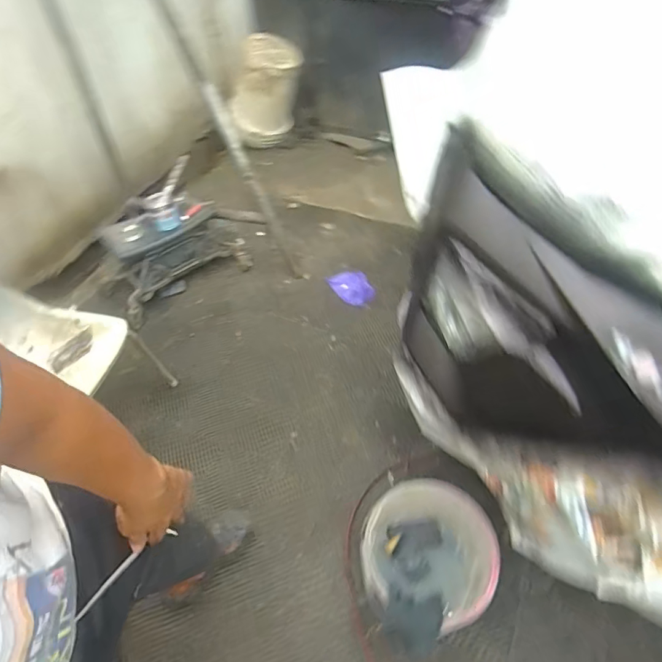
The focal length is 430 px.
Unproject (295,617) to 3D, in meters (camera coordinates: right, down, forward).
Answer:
(-0.097, 0.783, 1.181)

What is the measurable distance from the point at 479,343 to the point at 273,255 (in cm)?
138.4

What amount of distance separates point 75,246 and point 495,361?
207.1 centimetres

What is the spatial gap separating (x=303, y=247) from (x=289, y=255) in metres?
0.178

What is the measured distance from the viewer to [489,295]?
0.778 meters

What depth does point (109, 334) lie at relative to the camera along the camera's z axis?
129.9cm

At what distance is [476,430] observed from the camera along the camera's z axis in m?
0.938

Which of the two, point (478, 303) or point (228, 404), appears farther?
point (228, 404)

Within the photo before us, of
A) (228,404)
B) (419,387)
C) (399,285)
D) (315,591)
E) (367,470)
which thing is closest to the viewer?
(419,387)

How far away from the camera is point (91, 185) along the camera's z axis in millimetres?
2045

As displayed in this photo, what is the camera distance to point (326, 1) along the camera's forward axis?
2.367 meters

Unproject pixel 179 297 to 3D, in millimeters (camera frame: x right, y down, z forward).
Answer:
(-688, -151, 1955)

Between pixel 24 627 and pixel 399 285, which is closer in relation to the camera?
pixel 24 627

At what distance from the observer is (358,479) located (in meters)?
1.411

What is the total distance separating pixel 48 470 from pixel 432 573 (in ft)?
3.412

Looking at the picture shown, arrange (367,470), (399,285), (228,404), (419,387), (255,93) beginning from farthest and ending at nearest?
1. (255,93)
2. (399,285)
3. (228,404)
4. (367,470)
5. (419,387)

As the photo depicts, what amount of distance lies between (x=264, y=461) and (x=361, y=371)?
484 millimetres

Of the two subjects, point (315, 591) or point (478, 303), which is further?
point (315, 591)

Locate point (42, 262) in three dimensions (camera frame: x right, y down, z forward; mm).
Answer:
(-1349, -320, 2023)

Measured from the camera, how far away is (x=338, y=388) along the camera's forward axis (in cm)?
161.8

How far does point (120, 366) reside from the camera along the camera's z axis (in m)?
1.695

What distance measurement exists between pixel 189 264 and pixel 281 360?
0.606 m

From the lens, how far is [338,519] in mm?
1339
